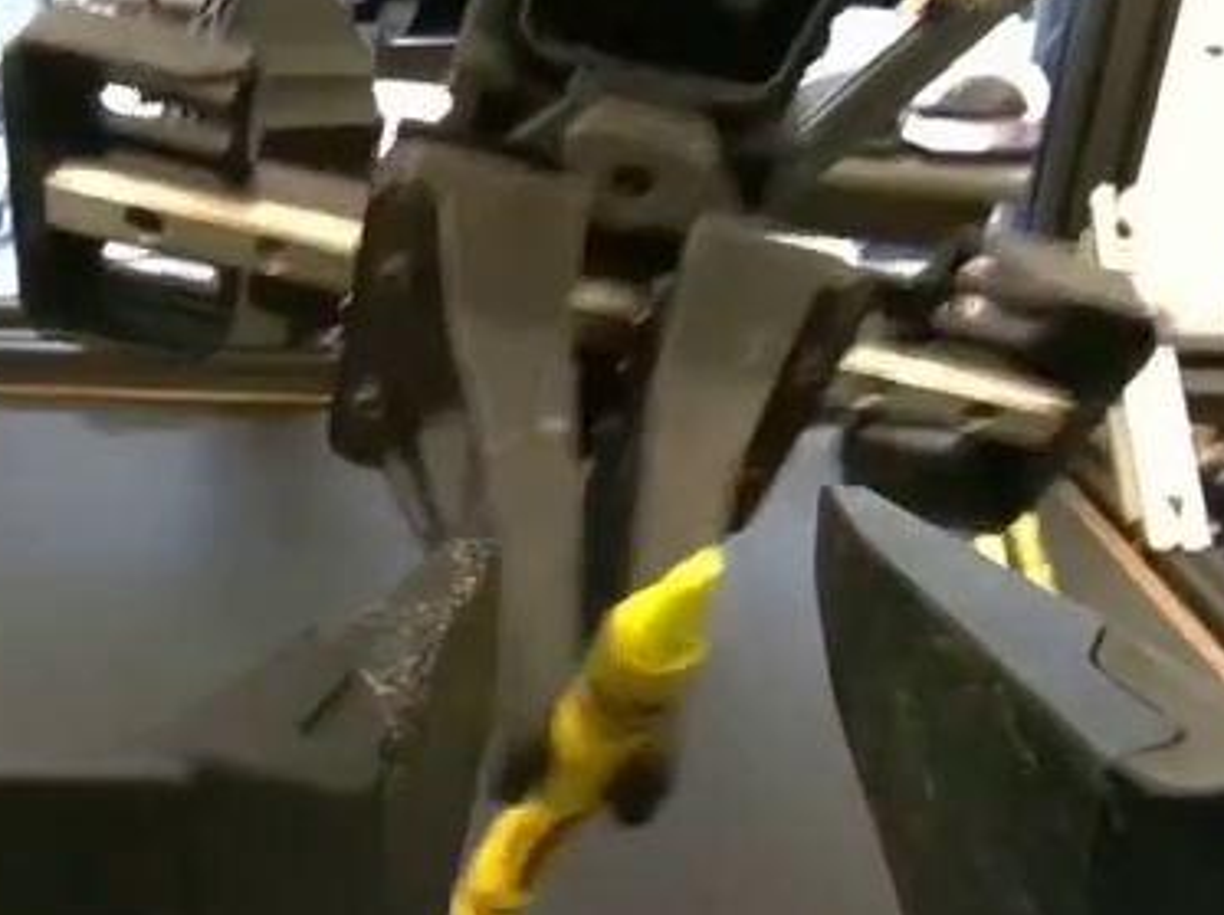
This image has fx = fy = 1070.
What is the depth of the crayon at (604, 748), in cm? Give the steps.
True span ≈ 1.1 cm
Opposite edges: (550, 719), (639, 768)
Span in the image = √((639 − 550)² + (768 − 719)²) = 102 px
Depth = focal length × true span / span in the image = 1070 × 1.1 / 102 = 11.5 cm
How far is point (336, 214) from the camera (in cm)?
17.3
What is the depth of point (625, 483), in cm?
14.1
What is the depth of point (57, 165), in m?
0.163
